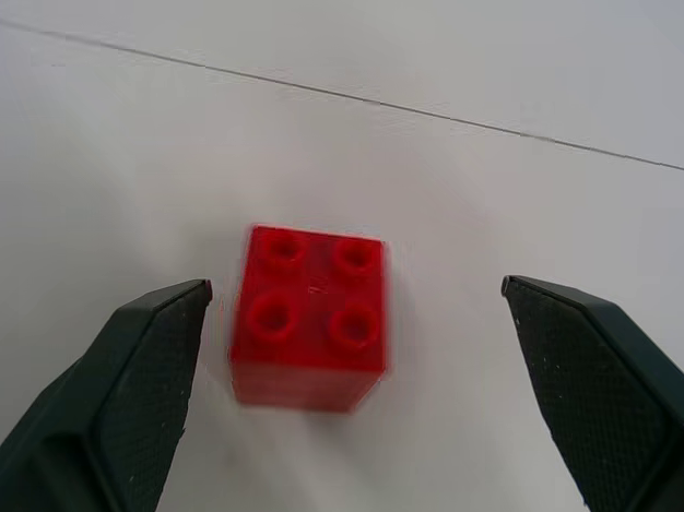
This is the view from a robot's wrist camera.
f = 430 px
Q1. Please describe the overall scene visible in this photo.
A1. A red toy-brick-like block with four round studs on top rests on a plain, pale surface. Two dark gripper fingers with textured inner faces extend into view from the lower left and lower right. A thin dark line runs across the surface behind the block.

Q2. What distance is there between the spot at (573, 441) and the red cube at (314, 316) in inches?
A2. I'd say 2.1 inches.

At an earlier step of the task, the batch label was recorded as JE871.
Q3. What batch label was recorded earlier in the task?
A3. The batch label was JE871.

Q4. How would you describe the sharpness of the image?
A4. Somewhat soft and slightly blurred.

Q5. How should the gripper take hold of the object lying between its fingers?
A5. Center the open fingers around its opposite sides, then close them gently until the grip is secure.

